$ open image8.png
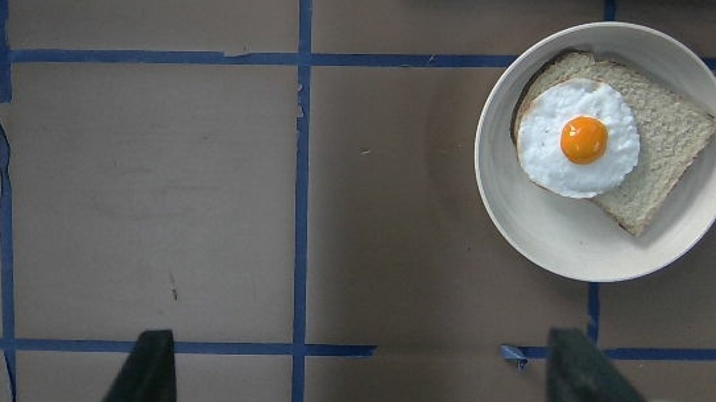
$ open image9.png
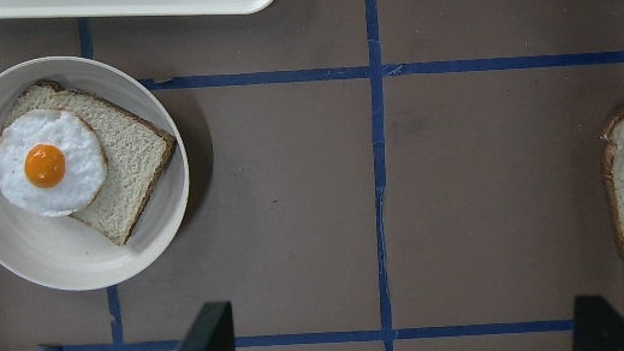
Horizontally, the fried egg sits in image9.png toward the left.
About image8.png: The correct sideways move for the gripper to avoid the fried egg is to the left.
